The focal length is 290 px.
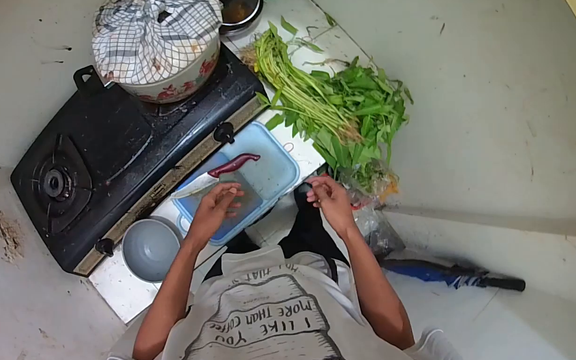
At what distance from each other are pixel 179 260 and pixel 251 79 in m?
0.433

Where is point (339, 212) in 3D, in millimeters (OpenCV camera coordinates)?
(105, 65, 576)

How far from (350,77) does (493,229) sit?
66.4cm

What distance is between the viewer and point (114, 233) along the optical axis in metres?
0.621

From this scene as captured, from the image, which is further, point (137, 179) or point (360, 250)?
point (137, 179)

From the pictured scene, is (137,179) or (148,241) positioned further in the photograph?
(148,241)

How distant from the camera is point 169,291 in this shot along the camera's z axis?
431 millimetres

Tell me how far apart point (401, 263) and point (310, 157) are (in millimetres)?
928

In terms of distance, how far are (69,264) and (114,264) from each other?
0.461 ft

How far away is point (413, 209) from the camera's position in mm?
1233

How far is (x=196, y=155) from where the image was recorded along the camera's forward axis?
0.667 m

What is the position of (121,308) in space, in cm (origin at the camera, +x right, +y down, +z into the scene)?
(-49.7, 38.4, 69.6)

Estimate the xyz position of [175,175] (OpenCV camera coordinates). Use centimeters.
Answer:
(-26.7, -1.1, 65.1)

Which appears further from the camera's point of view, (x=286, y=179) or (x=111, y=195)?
(x=286, y=179)

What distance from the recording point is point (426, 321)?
1010 millimetres

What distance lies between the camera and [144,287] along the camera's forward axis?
699mm

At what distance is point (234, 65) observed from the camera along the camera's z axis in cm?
64.1

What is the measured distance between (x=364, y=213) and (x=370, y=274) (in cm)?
115.6

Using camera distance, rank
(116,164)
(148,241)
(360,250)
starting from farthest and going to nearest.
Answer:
(148,241), (116,164), (360,250)

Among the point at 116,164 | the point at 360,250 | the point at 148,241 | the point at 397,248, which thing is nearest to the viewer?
the point at 360,250

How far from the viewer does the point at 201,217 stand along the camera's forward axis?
528mm

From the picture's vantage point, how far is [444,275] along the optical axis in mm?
1013

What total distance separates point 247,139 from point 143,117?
0.275m
